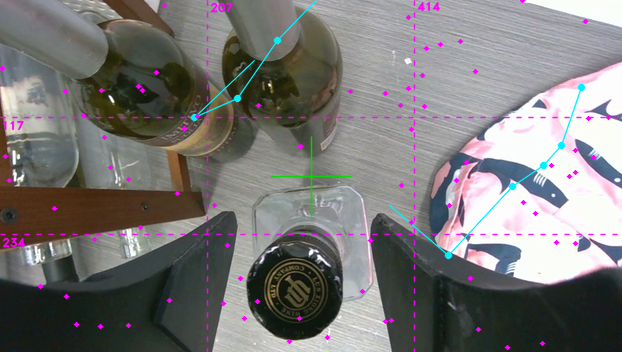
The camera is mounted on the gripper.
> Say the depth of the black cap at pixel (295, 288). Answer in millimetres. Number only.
90
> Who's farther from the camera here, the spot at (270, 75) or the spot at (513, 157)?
spot at (513, 157)
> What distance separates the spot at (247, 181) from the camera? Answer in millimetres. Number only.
375
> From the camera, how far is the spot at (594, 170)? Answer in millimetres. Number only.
319
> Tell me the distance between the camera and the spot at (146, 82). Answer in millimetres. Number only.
178
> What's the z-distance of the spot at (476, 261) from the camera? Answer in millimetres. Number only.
307
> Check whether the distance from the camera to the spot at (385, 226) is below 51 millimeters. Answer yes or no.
No.
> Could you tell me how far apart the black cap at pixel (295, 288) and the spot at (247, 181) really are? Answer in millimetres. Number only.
295
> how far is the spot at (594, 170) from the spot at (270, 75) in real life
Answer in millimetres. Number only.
351
